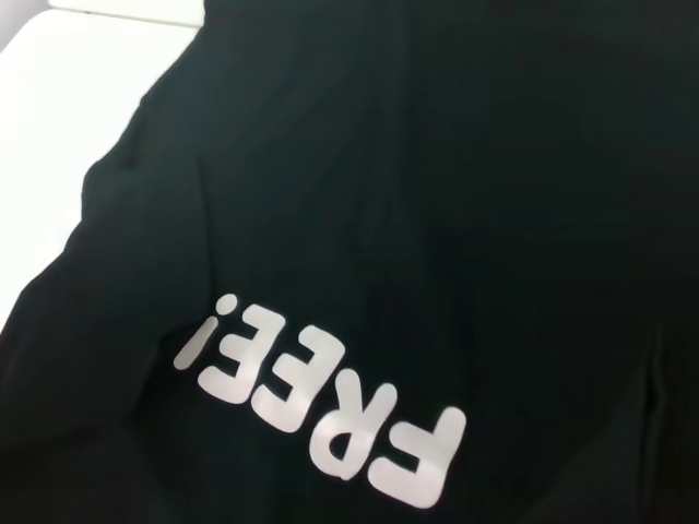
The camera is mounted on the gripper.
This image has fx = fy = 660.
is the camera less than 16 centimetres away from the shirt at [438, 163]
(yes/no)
no
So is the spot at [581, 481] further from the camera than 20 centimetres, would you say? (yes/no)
yes
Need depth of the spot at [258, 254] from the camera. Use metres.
about 0.395 metres
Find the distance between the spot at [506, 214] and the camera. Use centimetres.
about 34.2 centimetres
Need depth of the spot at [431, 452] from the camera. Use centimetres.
about 29.7 centimetres
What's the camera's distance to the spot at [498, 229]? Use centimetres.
about 33.9 centimetres
